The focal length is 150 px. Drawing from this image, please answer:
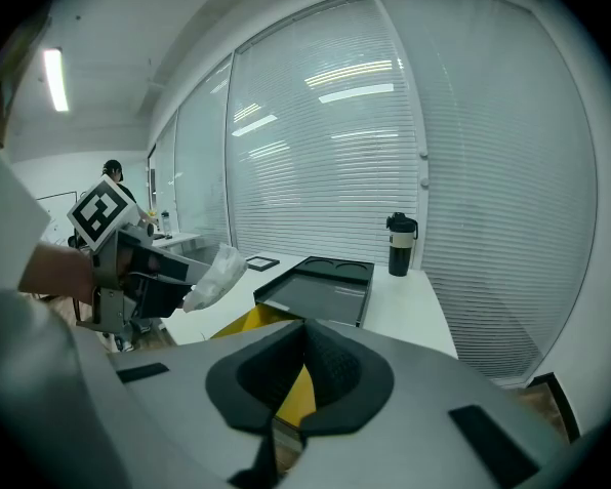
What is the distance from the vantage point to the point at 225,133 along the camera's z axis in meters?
0.84

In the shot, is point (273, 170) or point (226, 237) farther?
point (226, 237)

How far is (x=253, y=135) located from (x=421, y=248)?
0.99 metres

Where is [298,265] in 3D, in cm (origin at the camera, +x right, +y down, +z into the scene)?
(-1.8, 5.7, 42.3)

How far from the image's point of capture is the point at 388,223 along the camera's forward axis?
1.537ft

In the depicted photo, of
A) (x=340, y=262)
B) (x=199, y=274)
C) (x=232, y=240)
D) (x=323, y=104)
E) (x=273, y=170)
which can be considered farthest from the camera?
(x=232, y=240)

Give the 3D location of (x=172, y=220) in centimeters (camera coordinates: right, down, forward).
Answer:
(-169.4, -29.4, 162.1)

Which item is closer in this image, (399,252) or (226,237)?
(399,252)

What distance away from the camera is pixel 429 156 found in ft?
1.35

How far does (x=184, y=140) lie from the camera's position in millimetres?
1180

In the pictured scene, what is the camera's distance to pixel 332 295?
29.3 cm

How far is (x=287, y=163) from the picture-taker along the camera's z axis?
0.69 meters

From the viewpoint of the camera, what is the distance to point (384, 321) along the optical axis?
285 mm

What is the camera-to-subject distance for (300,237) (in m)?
0.74

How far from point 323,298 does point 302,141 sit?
0.66m

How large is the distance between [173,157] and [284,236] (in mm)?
1818

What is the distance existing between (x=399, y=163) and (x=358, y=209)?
0.23 m

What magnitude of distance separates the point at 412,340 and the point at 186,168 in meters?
1.93

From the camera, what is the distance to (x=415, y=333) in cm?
23.4

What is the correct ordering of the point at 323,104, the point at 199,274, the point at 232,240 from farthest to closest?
the point at 232,240, the point at 323,104, the point at 199,274

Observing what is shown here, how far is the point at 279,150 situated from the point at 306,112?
221 millimetres

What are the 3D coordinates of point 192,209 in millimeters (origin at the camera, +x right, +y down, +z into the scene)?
(-1079, -328, 1272)

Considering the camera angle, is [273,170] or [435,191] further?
[273,170]
